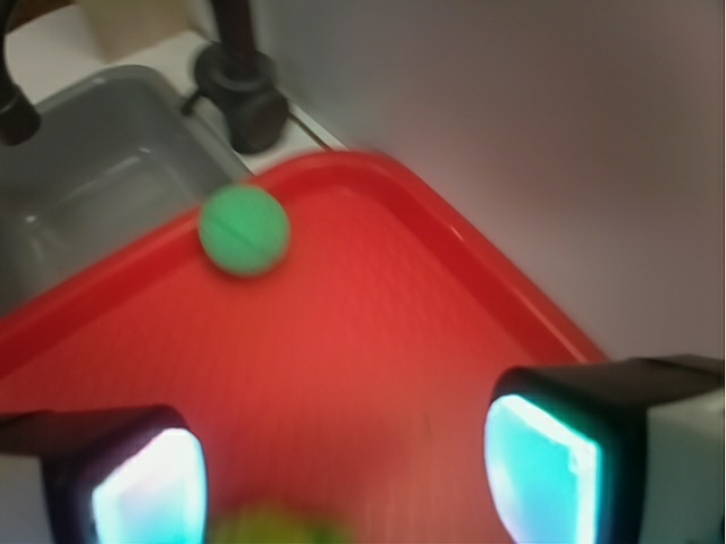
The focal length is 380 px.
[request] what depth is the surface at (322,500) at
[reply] Estimated at 14cm.
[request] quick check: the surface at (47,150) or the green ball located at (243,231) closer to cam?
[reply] The green ball located at (243,231), by the look of it.
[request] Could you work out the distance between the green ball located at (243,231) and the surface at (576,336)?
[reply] Roughly 15cm in a straight line.
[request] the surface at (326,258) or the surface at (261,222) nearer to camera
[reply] The surface at (261,222), I think.
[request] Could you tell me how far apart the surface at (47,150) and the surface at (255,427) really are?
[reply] It comes to 24cm.
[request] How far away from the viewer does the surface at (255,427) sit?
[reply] It's roughly 15cm from the lens.
